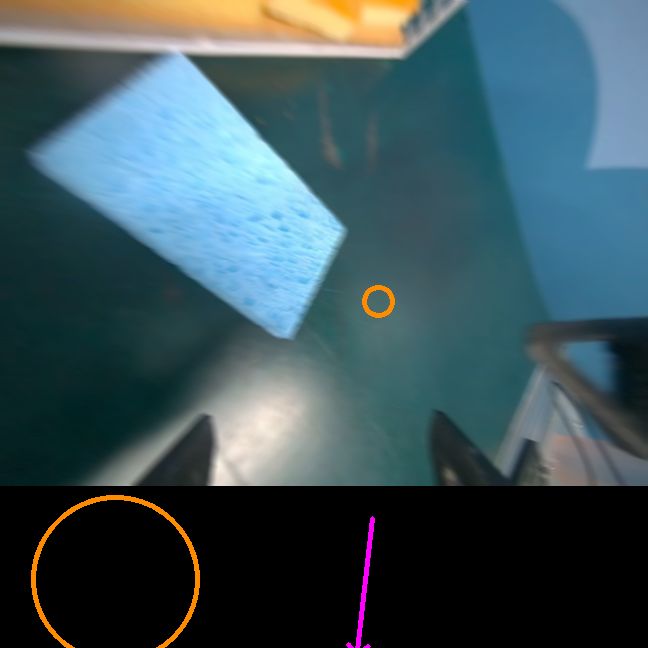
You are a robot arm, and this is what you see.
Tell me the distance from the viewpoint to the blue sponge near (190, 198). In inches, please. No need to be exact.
Depth: 5 inches.

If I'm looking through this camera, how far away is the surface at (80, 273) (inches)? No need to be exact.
The camera is 4 inches from the surface at (80, 273).

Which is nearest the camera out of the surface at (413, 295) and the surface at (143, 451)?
It looks like the surface at (143, 451) is nearer.

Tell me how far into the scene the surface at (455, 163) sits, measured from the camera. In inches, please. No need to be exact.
Depth: 12 inches.

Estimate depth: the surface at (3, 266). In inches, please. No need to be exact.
It's about 4 inches away.

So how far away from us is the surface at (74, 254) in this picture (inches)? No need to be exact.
Depth: 4 inches.

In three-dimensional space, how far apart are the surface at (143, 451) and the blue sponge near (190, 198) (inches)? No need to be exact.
They're about 4 inches apart.

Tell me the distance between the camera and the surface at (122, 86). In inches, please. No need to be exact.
It's 5 inches away.

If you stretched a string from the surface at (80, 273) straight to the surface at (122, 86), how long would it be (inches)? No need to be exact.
I get 3 inches.

